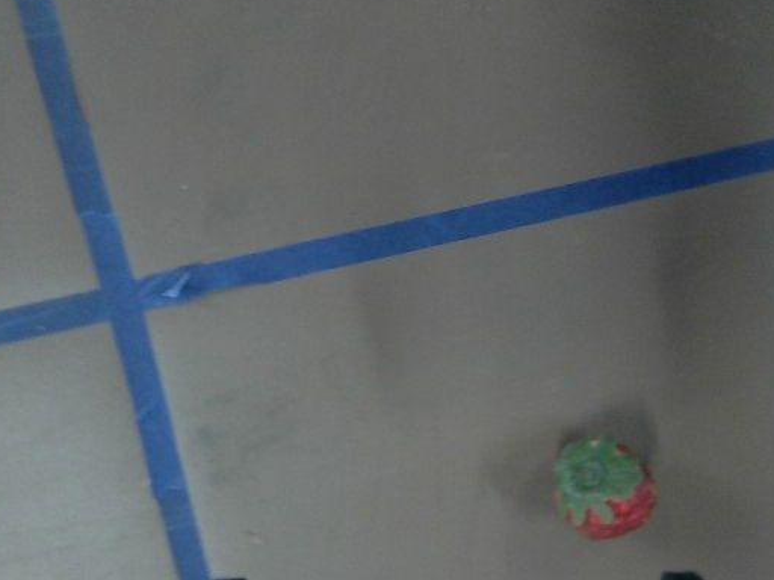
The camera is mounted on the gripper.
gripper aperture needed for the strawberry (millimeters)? 29 millimeters
